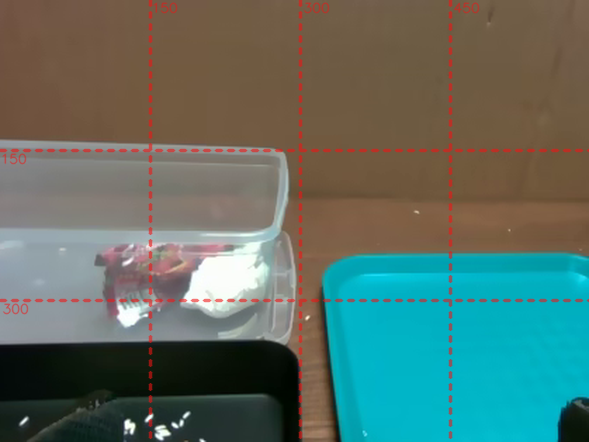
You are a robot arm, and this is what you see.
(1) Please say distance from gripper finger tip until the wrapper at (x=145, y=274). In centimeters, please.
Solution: 26.3 cm.
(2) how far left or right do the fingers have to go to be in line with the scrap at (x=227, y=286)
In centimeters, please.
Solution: 8.9 cm to the left.
